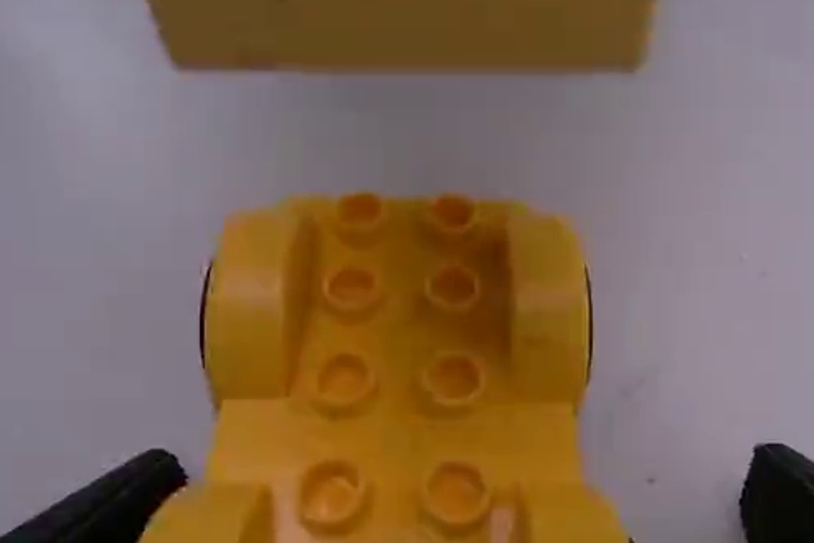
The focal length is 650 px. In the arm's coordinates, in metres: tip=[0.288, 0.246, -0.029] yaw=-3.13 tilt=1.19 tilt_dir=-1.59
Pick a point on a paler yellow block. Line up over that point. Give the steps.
Paler yellow block: pixel (397, 347)
Where the gripper would land: (467, 485)
Error right in the picture ~ -0.012 m
Error up in the picture ~ 0.015 m
Picture right, in the arm's axes = (cos(yaw), sin(yaw)) = (cos(-3.13), sin(-3.13)) = (-1.000, -0.012)
Picture up, in the arm's axes = (-sin(yaw), cos(yaw)) = (0.012, -1.000)
Move = error right * picture right + error up * picture up = -0.012 * (-1.000, -0.012) + 0.015 * (0.012, -1.000) = (0.012, -0.015) m
Target = tip + move = (0.288, 0.246) + (0.012, -0.015) = (0.300, 0.231) m
Length of the move = sqrt(0.012**2 + (-0.015)**2) = 0.019 m
Lined up already (within 0.02 m)? 0.019 < 0.02, so yes
